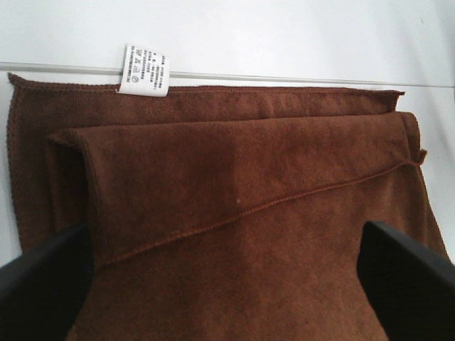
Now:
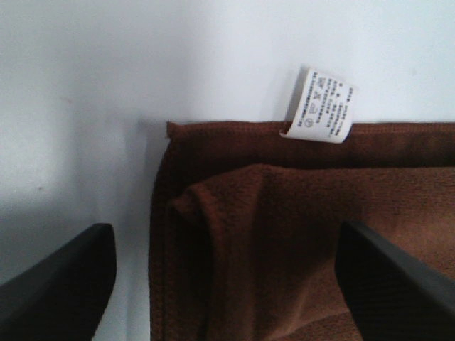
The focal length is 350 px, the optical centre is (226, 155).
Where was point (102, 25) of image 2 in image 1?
out of view
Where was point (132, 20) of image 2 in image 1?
out of view
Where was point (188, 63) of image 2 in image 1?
out of view
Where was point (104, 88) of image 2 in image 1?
out of view
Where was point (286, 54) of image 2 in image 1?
out of view
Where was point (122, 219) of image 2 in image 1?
out of view
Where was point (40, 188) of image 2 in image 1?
out of view
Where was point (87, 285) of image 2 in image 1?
on the gripper
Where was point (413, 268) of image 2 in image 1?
on the gripper
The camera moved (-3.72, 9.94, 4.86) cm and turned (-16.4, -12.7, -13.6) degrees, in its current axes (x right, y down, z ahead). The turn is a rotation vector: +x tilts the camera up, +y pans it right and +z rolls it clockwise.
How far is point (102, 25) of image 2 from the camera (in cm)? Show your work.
Same point in image 1: out of view, so can't triangulate
Depth by eye ≈ 12.8 cm
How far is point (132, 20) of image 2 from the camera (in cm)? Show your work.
Same point in image 1: out of view, so can't triangulate
Depth by eye ≈ 13.2 cm
